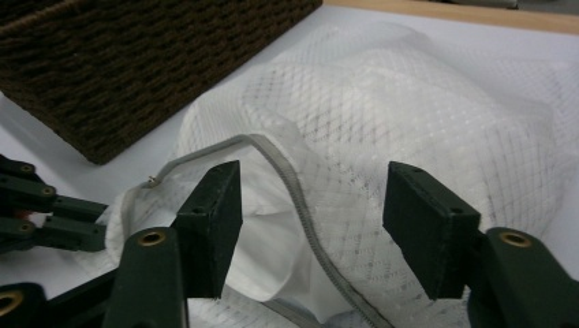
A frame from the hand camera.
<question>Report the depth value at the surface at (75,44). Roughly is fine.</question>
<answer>217 mm from the camera.</answer>
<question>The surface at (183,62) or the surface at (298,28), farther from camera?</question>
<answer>The surface at (298,28).</answer>
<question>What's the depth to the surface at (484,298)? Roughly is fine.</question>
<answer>Somewhere near 64 mm.</answer>
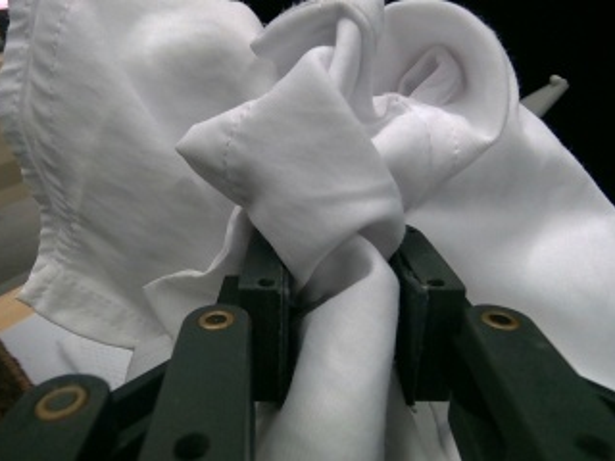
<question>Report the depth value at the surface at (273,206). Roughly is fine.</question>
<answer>84 mm from the camera.</answer>
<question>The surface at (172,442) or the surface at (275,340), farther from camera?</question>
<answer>The surface at (275,340).</answer>
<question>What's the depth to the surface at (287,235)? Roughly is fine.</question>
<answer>Somewhere near 85 mm.</answer>
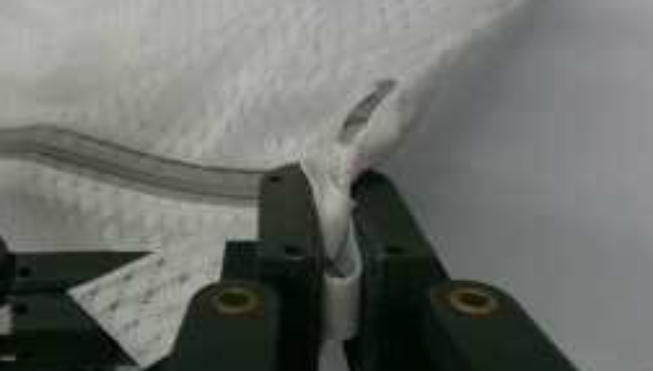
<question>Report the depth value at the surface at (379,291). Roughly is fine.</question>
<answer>77 mm from the camera.</answer>
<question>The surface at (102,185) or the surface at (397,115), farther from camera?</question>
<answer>The surface at (102,185).</answer>
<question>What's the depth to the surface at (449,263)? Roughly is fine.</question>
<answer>Somewhere near 129 mm.</answer>
